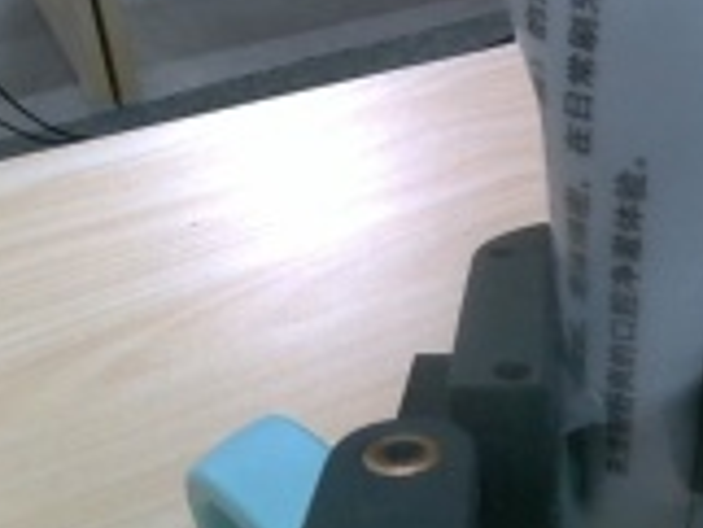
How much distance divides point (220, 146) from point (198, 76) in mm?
1274

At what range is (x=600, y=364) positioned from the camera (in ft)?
0.27

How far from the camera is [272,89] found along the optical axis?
1560 millimetres

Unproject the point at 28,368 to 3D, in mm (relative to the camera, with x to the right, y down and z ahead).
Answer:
(-85, 28, 281)

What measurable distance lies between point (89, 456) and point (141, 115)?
131.1cm

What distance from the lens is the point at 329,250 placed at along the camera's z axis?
12.22 inches

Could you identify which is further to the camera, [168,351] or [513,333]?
[168,351]

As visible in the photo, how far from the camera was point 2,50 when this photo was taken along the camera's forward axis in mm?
1564

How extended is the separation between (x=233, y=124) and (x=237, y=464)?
0.23m

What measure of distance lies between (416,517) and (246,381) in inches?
8.27

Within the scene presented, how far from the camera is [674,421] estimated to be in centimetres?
8.3

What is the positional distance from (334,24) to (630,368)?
1633 millimetres

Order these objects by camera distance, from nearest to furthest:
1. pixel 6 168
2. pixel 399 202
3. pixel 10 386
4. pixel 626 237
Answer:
pixel 626 237 → pixel 10 386 → pixel 399 202 → pixel 6 168

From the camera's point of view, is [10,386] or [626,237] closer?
[626,237]

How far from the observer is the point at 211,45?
1.62 metres

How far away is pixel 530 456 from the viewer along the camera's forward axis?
3.04 inches

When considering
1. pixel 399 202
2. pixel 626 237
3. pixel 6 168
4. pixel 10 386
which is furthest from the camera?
pixel 6 168

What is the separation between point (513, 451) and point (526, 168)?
271mm

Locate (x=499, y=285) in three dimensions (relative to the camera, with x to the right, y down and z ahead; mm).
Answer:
(15, 2, 93)

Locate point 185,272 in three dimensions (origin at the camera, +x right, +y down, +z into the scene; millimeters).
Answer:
(-49, 3, 306)

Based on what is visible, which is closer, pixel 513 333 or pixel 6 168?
pixel 513 333

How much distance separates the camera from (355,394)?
0.27 m

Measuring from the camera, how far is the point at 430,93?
375 millimetres
